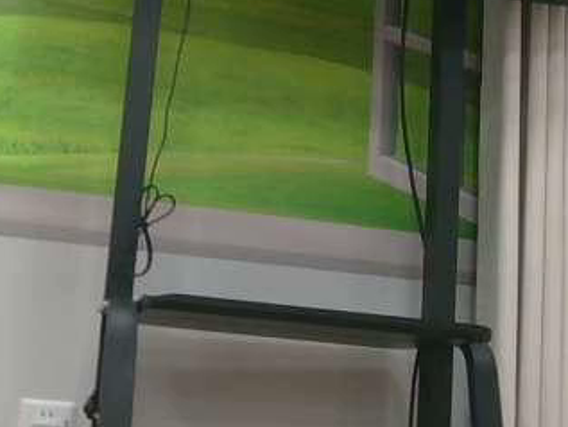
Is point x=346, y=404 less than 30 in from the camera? No.
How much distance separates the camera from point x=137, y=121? 41.2 in.
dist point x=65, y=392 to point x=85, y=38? 23.5 in.
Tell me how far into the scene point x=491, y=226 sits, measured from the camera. 48.7 in.
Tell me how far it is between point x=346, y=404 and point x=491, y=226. 15.4 in.
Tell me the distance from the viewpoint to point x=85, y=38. 47.4 in.
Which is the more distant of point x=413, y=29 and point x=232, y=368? Point x=413, y=29.
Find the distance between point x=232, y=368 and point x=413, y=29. 28.3 in.
